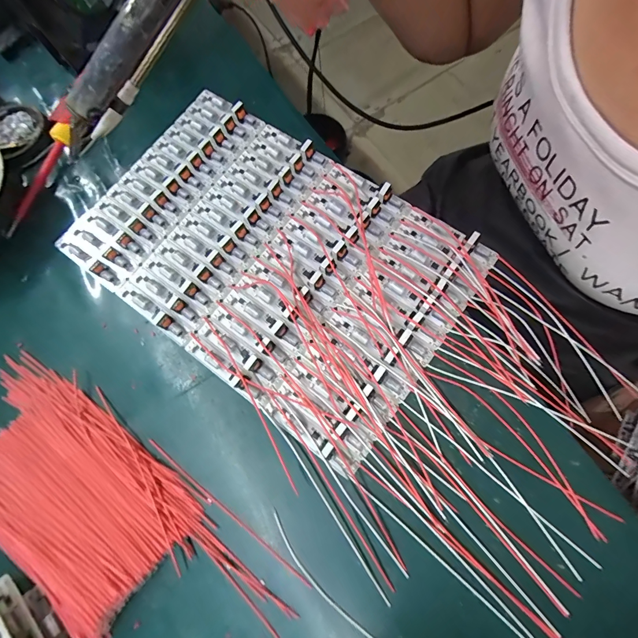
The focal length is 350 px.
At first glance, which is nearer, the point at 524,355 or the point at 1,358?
the point at 524,355

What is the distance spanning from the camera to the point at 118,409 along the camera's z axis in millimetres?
255

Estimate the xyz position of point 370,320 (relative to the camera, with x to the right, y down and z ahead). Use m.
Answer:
(0.036, 0.001, 0.245)

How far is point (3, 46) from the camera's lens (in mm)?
359

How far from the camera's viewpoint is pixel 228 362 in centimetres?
25.3

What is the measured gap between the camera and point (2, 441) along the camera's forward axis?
245 mm

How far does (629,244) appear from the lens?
0.665 ft

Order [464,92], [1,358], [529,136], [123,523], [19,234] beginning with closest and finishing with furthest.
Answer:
[123,523]
[529,136]
[1,358]
[19,234]
[464,92]

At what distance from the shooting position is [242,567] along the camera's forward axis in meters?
0.219

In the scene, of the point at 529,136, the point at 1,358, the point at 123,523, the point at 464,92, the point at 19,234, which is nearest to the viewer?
the point at 123,523

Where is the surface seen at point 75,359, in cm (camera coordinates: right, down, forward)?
(-18.9, 3.2, 26.9)

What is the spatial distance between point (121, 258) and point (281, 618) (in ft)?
0.909

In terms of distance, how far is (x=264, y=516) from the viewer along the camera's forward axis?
226mm

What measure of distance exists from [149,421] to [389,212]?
240 millimetres

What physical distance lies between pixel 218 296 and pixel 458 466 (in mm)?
207

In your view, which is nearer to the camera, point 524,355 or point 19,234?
point 524,355

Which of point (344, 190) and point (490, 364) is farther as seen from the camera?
point (344, 190)

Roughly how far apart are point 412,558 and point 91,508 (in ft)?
0.674

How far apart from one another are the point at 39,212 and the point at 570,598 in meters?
0.476

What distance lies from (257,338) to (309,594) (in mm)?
165

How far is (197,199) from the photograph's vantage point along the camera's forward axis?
292 mm

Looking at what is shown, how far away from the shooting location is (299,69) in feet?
4.152

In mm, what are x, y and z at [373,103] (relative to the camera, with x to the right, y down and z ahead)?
(181, -721, 1161)
